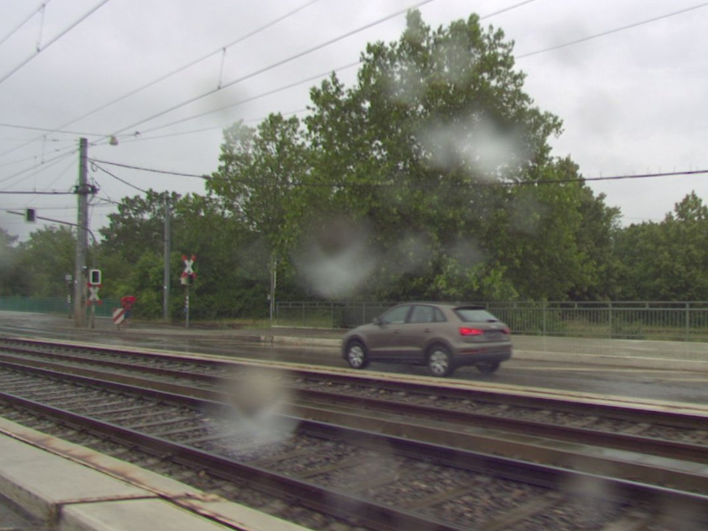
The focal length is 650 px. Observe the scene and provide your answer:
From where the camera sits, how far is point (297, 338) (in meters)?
26.0

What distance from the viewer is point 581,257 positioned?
97.5 feet

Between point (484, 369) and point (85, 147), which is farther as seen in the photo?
point (85, 147)

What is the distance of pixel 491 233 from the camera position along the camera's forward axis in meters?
27.2

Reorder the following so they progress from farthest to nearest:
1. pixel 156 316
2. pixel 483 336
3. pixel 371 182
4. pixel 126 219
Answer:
1. pixel 126 219
2. pixel 156 316
3. pixel 371 182
4. pixel 483 336

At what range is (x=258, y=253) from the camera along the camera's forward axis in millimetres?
53813

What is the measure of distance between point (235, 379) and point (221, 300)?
36695 millimetres

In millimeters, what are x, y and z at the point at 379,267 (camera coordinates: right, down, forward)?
(1195, 96, 28534)

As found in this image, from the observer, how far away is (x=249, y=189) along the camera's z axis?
172ft

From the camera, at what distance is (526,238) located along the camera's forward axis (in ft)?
84.9

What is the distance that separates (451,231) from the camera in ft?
85.4

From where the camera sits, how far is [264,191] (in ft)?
155

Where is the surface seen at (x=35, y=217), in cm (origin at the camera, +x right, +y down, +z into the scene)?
(-1582, -233, 3562)

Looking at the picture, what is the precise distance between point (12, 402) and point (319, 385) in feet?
14.4

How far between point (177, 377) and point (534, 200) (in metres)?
18.1

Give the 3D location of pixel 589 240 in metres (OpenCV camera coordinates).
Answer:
(16.20, -1.70, 43.31)

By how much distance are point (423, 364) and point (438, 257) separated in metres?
12.4

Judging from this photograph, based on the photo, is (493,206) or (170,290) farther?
(170,290)

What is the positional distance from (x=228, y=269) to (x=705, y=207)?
118ft

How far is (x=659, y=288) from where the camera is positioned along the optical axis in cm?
4310

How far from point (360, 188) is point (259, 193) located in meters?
22.0

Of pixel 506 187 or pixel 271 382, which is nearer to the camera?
pixel 271 382

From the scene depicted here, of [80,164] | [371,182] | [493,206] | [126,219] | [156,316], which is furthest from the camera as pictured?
[126,219]
